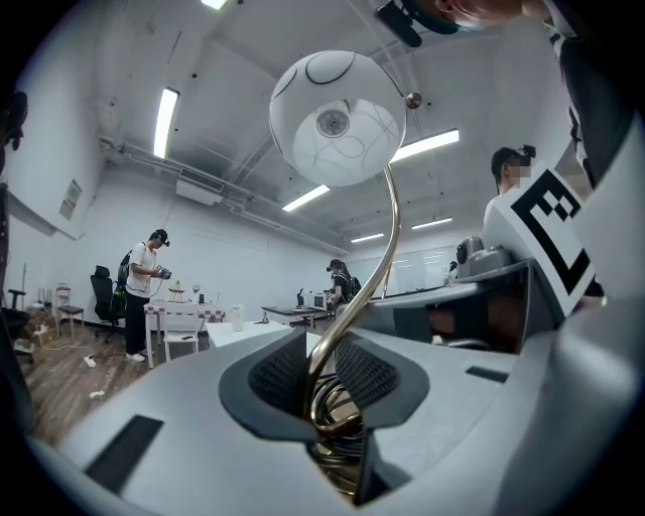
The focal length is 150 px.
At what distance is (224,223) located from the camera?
10.377 ft

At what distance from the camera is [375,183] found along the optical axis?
346.5 cm

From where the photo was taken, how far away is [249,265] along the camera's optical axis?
11.778 ft

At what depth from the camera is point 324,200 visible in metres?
4.178

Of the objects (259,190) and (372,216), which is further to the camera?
(372,216)

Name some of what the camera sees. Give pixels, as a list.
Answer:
- globe (339, 121)
- brass stem (376, 276)

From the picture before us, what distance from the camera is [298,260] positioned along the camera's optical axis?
493.1 centimetres

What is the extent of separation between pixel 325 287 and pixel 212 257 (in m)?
4.022

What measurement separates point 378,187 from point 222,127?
11.771ft

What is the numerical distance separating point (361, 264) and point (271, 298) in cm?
363.8

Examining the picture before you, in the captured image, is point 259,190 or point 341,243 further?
point 341,243

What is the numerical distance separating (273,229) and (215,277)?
2.081 m

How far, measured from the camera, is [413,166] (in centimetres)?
278.6

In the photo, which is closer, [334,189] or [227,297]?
[227,297]

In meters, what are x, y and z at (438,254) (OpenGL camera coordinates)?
(3.906, 0.022, -4.305)

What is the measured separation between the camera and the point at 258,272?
3765 millimetres

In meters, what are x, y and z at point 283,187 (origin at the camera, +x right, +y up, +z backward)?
(-0.940, 1.692, -3.576)

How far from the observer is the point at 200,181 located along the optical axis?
2.149 meters
